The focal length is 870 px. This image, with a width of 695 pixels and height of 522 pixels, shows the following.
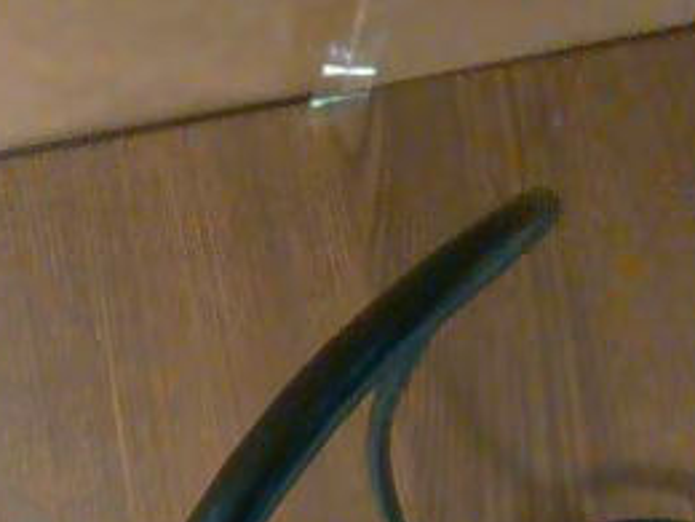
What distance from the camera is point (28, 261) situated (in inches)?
12.49

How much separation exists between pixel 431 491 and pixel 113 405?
0.384ft

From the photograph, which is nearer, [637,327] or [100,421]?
[100,421]

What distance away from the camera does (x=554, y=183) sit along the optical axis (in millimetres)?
352

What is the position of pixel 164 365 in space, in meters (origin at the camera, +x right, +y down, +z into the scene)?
(-0.068, 0.038, 0.312)

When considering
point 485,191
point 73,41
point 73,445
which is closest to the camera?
point 73,41

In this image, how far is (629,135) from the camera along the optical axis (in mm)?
362

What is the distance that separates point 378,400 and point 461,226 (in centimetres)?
7.4

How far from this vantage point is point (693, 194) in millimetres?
358

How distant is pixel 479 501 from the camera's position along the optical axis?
1.025ft

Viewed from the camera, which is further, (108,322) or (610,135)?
(610,135)

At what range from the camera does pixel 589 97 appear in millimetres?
365

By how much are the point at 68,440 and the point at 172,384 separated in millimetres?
43

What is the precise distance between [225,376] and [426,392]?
7.2 centimetres

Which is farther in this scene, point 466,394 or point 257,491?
point 466,394

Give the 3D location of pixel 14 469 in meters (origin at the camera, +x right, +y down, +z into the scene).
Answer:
(-0.119, 0.075, 0.294)

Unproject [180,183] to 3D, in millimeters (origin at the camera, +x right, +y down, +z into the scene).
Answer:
(-66, -30, 334)

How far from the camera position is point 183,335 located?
0.316m

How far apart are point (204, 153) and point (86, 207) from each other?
0.051 m

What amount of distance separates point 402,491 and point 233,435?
0.062 meters

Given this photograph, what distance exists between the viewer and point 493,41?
13.78 inches

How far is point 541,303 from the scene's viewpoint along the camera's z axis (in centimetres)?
33.7

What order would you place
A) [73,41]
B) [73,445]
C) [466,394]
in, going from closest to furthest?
[73,41], [73,445], [466,394]
